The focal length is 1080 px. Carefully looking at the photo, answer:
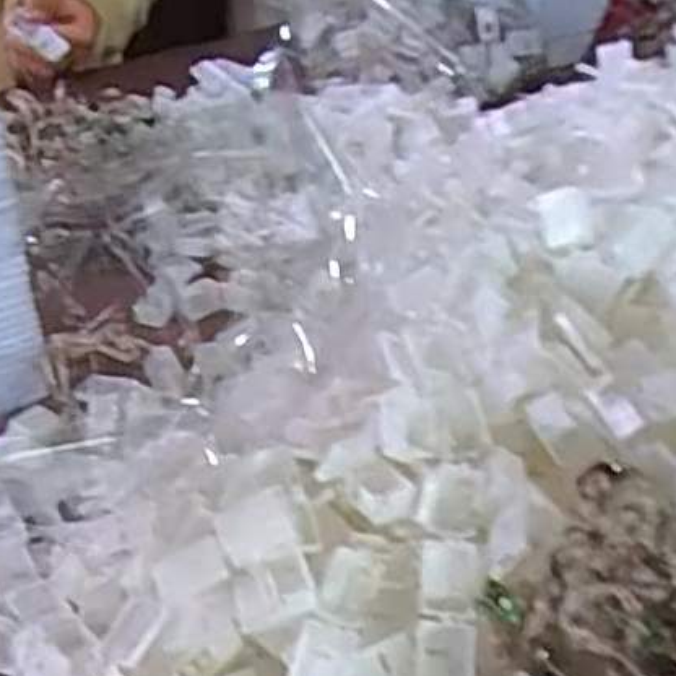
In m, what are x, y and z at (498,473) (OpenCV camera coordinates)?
(0.058, 0.050, 0.397)

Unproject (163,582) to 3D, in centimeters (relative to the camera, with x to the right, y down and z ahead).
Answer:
(-6.5, 9.1, 39.2)

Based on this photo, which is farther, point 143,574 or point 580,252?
point 580,252

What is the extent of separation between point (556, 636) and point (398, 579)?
59 mm

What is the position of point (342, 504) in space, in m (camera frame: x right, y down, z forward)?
(0.001, 0.064, 0.411)

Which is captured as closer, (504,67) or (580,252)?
(580,252)

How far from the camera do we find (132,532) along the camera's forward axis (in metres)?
0.42

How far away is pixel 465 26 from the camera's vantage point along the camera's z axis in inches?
35.03

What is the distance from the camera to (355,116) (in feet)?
2.63

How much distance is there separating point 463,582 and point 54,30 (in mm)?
658

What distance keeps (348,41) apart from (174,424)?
19.72 inches

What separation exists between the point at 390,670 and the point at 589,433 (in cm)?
11.5

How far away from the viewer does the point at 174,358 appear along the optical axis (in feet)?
1.90

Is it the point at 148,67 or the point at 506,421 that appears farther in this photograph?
the point at 148,67

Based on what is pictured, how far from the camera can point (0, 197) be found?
1.586ft

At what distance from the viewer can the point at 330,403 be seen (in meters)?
0.44

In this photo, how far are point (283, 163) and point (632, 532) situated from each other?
0.43 metres

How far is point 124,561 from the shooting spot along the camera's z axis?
0.42 m

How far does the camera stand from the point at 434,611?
1.234ft

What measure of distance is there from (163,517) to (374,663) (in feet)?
0.34

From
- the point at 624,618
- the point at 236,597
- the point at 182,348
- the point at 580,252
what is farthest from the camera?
the point at 182,348

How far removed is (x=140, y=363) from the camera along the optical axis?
55.2 centimetres

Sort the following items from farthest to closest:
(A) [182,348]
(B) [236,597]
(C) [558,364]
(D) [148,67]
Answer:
(D) [148,67]
(A) [182,348]
(C) [558,364]
(B) [236,597]
